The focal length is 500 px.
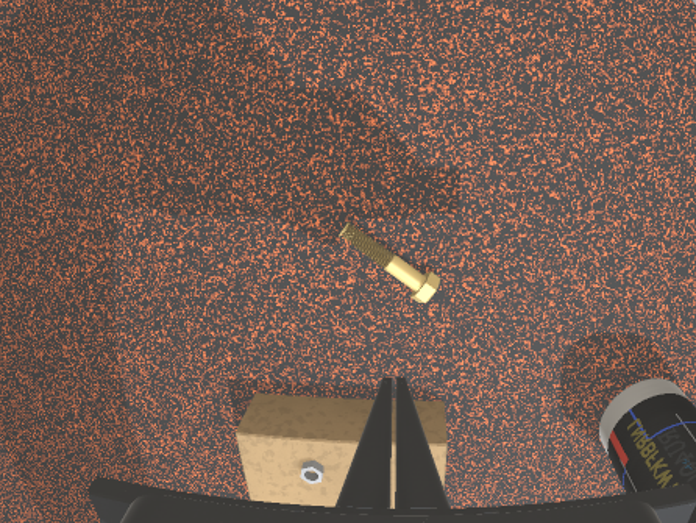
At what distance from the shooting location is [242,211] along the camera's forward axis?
216mm

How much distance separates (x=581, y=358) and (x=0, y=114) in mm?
328

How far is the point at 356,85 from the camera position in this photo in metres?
0.193

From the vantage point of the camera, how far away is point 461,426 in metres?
0.236

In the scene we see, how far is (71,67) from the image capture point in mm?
205

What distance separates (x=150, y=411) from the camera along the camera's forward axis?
0.260 m

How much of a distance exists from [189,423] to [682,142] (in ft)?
0.943

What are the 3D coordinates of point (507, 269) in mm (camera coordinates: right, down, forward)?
(69, 3, 208)

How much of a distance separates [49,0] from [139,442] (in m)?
0.250

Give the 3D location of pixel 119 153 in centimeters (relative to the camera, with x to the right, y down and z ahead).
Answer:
(-11.0, -5.0, 21.5)

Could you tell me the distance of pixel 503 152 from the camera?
19.3 cm

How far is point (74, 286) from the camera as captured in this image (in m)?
0.242

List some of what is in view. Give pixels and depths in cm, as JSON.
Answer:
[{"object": "bolt", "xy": [394, 264], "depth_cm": 20.3}, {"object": "nut", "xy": [309, 475], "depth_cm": 21.1}]

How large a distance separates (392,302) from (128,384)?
0.518 ft

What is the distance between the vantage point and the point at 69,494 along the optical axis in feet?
0.990
